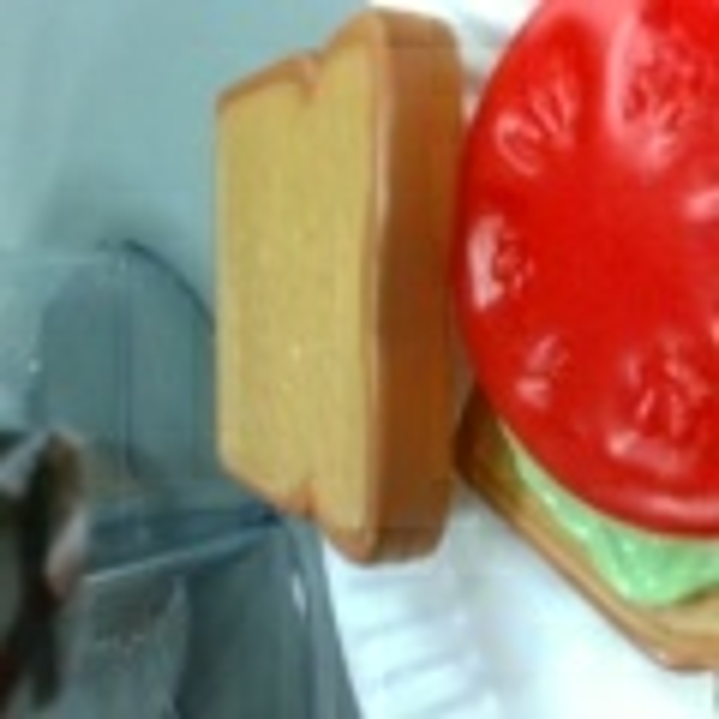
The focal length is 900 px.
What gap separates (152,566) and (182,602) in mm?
36

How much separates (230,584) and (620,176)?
0.596 feet

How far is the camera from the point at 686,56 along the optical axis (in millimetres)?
101

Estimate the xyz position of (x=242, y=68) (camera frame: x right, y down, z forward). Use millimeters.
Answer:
(-38, -84, 241)

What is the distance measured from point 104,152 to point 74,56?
0.146 feet

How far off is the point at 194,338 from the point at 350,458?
14.0 cm

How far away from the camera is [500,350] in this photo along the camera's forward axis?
4.86 inches

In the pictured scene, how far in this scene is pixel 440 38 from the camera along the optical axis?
0.124 meters

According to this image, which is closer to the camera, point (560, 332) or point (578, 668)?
point (560, 332)

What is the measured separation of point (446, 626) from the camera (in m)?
0.168

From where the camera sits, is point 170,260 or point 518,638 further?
point 170,260

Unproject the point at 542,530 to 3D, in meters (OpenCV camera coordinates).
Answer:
(0.023, 0.021, 0.136)

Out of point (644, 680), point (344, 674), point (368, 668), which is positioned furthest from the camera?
point (344, 674)

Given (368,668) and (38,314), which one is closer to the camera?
(368,668)

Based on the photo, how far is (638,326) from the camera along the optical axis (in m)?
0.108

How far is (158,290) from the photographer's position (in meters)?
0.280

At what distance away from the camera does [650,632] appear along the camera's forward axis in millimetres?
121

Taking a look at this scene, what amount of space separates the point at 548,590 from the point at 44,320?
19.4cm

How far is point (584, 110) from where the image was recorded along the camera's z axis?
0.109 metres

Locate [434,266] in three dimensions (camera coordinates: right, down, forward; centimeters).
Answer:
(0.6, -1.7, 12.8)

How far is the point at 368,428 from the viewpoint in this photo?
13.1 centimetres

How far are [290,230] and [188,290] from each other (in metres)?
0.124

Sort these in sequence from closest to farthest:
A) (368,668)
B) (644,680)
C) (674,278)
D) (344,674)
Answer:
(674,278), (644,680), (368,668), (344,674)
